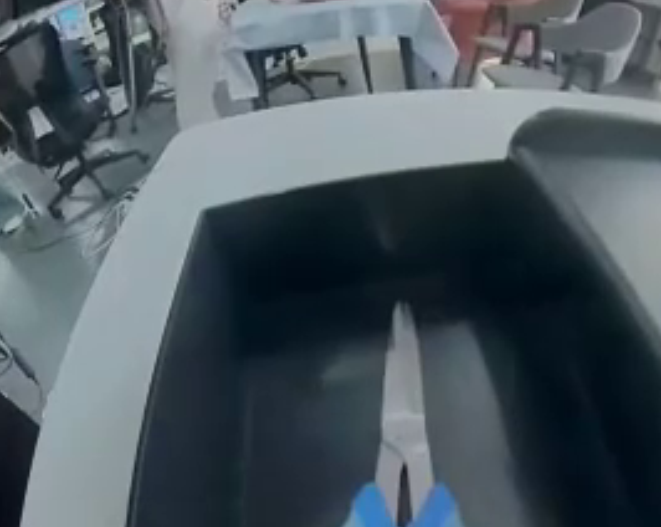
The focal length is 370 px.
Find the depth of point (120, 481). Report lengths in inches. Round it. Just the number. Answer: 5
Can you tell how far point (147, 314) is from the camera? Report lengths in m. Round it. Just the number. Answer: 0.21
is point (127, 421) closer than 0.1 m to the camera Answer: No.
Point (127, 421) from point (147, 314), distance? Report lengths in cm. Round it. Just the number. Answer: 7
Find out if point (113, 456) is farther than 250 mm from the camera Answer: No.
